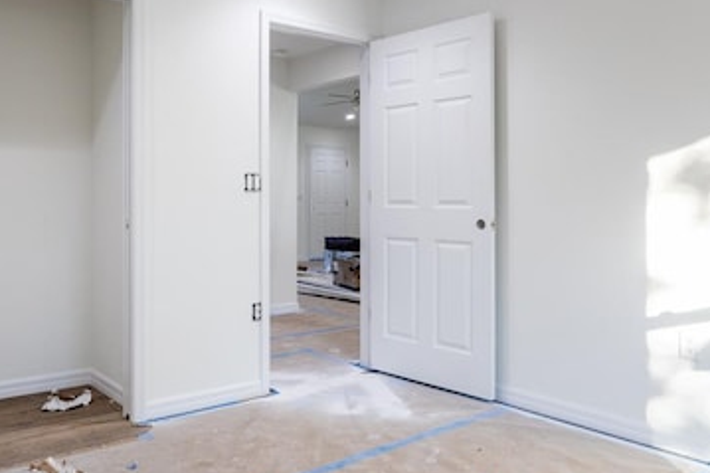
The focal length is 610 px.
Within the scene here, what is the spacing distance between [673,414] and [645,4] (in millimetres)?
1902

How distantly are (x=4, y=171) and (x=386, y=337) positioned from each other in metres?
2.63

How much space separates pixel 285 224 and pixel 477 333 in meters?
3.14

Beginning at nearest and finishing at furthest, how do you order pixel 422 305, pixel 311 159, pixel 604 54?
1. pixel 604 54
2. pixel 422 305
3. pixel 311 159

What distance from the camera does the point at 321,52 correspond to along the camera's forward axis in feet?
19.3

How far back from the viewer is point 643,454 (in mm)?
3072

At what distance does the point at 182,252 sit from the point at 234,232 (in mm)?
347

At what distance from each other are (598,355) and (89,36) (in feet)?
11.3

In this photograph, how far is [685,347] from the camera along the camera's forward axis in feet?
10.1

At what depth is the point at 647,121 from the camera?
318 centimetres

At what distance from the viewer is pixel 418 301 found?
400 cm

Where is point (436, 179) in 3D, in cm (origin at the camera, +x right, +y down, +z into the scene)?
(47, -35, 388)

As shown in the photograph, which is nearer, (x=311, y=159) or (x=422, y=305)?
(x=422, y=305)

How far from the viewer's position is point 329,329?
5.59 m

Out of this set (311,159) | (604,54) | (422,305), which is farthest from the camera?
(311,159)

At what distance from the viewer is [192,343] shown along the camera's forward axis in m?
3.29

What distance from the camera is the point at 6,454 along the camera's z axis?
2.60m

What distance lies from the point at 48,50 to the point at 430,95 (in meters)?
2.37

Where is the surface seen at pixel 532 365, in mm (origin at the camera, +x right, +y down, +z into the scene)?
(938, 698, 3607)

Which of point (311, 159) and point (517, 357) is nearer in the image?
point (517, 357)

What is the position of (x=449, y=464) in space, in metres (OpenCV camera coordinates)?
(0.39, 0.98, 2.81)

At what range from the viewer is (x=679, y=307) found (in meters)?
3.10
